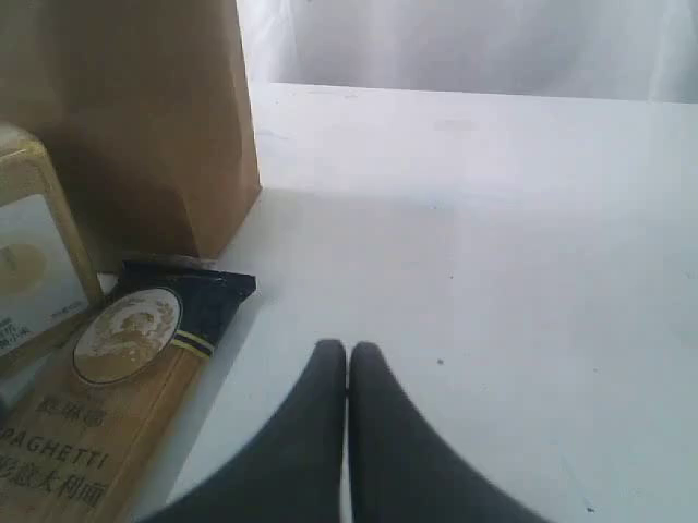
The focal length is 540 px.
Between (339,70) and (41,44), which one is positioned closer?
(41,44)

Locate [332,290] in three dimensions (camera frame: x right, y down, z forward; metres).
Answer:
(-0.011, 0.040, 0.408)

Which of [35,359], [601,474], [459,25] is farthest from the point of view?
[459,25]

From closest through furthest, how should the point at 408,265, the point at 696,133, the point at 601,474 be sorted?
the point at 601,474, the point at 408,265, the point at 696,133

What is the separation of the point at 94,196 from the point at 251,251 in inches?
5.16

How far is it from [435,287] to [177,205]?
0.638 feet

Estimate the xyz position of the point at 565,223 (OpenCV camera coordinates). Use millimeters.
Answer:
(182, -11, 451)

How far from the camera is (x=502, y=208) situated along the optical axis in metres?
0.479

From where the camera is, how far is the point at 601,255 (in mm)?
413

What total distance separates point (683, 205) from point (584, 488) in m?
0.294

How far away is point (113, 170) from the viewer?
353mm

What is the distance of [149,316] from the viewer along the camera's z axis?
1.111ft

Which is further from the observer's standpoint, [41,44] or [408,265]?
[408,265]

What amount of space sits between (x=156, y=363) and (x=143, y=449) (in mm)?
48

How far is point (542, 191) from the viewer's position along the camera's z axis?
49.7cm

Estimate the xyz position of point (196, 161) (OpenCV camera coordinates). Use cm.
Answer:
(-10.6, -5.3, 37.9)

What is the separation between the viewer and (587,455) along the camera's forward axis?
28.1 cm

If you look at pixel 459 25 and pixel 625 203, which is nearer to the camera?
pixel 625 203

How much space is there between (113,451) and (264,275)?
0.184m

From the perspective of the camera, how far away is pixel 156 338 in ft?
1.061

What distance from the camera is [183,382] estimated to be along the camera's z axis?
1.016 ft

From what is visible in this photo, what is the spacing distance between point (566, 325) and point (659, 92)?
53.1 cm

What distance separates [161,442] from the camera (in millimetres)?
289
